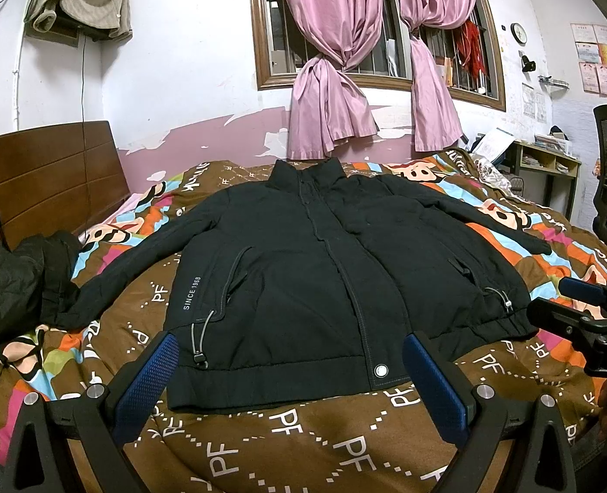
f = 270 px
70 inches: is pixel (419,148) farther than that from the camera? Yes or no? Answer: No.
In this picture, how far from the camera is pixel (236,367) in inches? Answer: Somewhere near 8.0 inches.
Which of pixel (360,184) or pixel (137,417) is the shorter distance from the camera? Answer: Pretty sure it's pixel (137,417).
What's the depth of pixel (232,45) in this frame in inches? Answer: It's about 43.0 inches away.
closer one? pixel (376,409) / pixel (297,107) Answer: Pixel (376,409) is the nearer one.
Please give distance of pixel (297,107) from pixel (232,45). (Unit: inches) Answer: I get 20.7 inches.
